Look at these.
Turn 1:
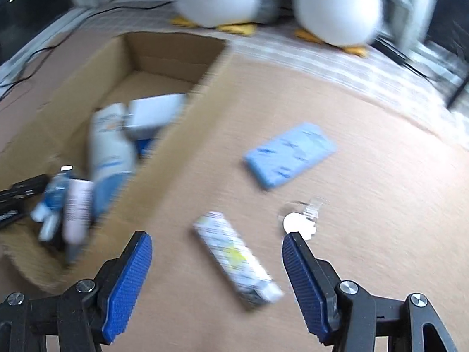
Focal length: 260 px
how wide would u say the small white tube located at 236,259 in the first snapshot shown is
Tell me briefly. Around 2.6 cm, I'd say.
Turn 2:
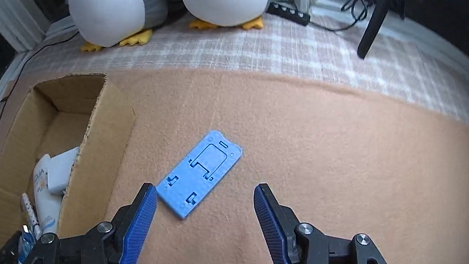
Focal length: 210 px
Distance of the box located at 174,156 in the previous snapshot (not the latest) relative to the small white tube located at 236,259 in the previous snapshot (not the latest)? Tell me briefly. About 9.1 cm, straight-line.
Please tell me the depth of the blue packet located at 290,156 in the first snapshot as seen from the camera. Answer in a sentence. It's 21.6 cm away.
